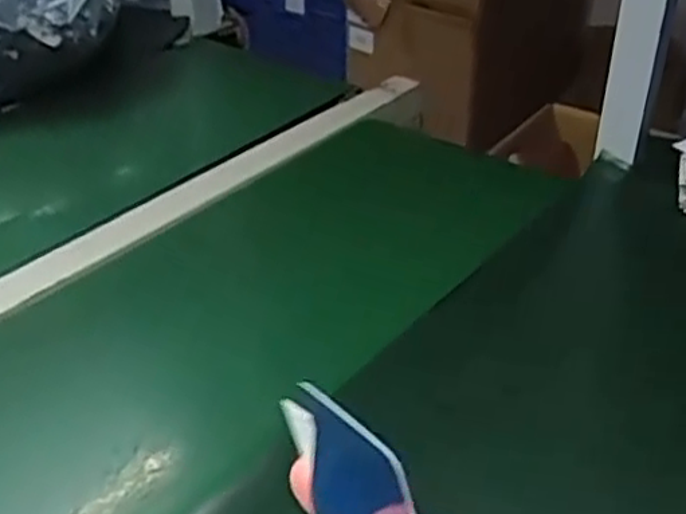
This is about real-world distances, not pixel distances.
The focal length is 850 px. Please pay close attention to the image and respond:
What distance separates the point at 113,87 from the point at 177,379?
0.389 m

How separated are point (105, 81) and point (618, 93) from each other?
744 mm

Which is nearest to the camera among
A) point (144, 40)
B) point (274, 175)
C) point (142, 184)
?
point (274, 175)

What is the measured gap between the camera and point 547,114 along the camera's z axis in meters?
1.384

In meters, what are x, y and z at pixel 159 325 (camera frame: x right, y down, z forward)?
(-0.173, 0.065, 0.831)

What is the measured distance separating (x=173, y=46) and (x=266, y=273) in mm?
333

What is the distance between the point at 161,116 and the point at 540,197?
512 mm

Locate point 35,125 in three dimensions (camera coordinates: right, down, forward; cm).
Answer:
(-34.3, -14.8, 100.7)

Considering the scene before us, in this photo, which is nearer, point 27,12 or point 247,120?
point 27,12

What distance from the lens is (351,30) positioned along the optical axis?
2.089m

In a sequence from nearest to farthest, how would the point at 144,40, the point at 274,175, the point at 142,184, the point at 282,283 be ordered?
the point at 274,175
the point at 282,283
the point at 144,40
the point at 142,184

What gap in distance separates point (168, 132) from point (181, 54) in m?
0.119

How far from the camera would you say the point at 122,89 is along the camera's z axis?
42.02 inches

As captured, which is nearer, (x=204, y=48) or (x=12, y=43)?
(x=12, y=43)

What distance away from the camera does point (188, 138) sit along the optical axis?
113.7 centimetres

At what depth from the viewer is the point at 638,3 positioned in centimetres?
109.8

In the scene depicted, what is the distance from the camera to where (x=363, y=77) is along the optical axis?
2.266m

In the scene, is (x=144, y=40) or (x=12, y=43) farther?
(x=144, y=40)

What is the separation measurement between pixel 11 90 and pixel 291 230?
30.7 cm

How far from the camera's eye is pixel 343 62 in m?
2.374

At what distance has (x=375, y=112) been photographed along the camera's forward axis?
3.159 ft

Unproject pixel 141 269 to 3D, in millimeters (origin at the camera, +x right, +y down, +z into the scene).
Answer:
(-177, 11, 779)

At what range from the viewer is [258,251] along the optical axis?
854mm
